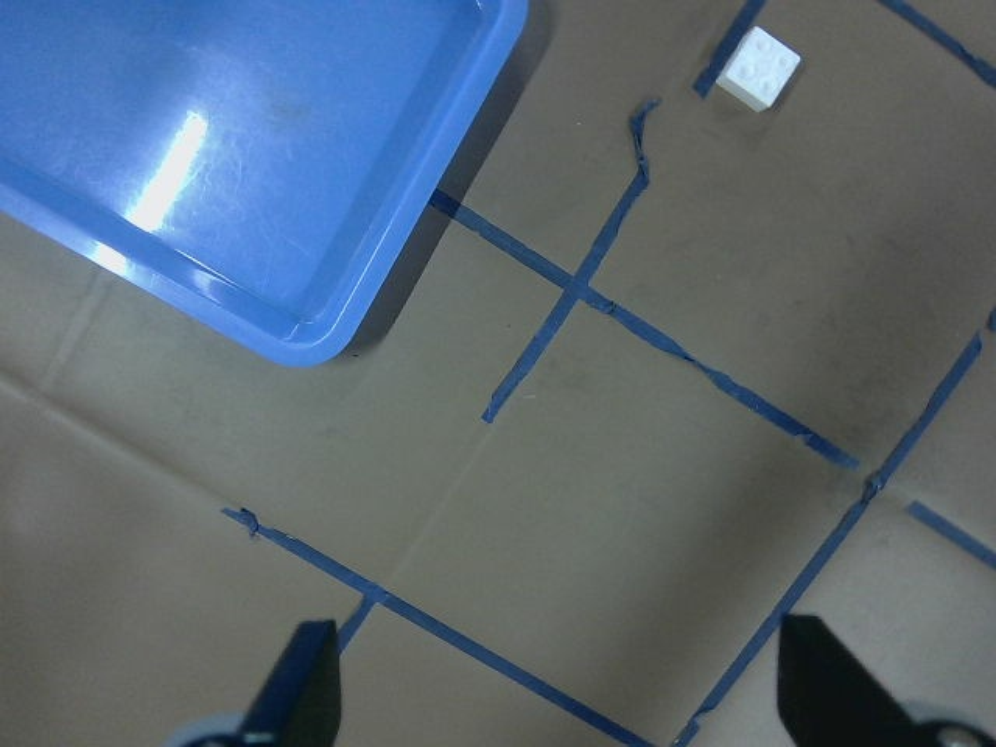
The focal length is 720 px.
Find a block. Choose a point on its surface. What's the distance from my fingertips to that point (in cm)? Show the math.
Where the fingertips would meet: pixel (556, 639), depth: about 16.0 cm
Block: pixel (763, 63), depth: about 40.4 cm
Forward = object depth - fingertip depth = 40.4 - 16.0 = 24.4 cm
Right of the fingertips: about 13.3 cm
Down from the fingertips: about -23.2 cm
Total distance = sqrt(forward^2 + right^2 + down^2) = sqrt(24.4^2 + 13.3^2 + (-23.2)^2) = 36.2 cm
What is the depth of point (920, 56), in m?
0.425
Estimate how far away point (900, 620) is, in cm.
48.6
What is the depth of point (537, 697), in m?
0.490
